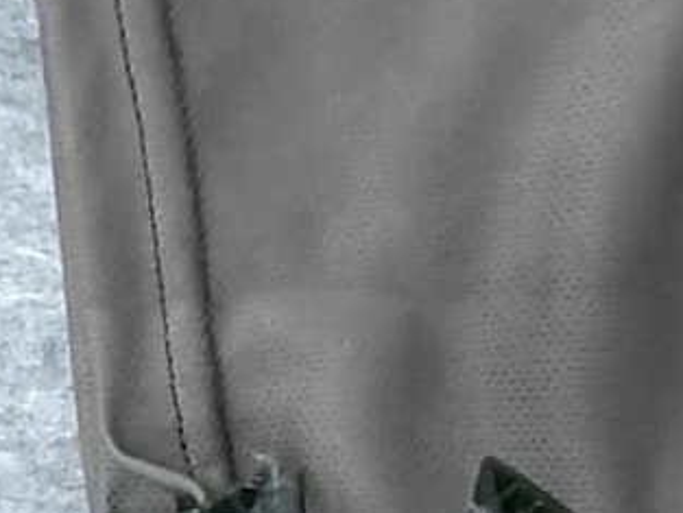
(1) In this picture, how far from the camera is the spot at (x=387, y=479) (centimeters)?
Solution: 14.4 cm
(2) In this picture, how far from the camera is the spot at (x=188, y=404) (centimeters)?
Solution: 14.9 cm
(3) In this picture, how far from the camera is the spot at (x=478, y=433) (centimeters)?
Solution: 14.6 cm
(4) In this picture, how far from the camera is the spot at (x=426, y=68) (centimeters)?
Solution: 15.1 cm
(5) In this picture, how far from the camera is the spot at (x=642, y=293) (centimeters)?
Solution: 14.9 cm
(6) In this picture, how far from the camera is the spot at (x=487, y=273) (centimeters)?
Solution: 15.0 cm
